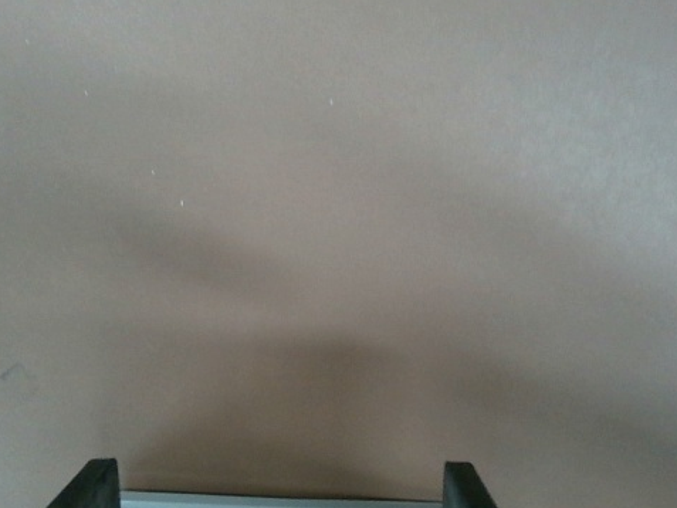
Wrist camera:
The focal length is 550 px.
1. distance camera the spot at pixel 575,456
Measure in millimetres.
385 millimetres
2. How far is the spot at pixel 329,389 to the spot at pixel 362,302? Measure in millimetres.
66 millimetres
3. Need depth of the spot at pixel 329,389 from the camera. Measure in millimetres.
371 millimetres
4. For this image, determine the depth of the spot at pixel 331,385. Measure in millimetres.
371 millimetres
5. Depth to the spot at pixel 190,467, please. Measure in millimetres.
387 millimetres
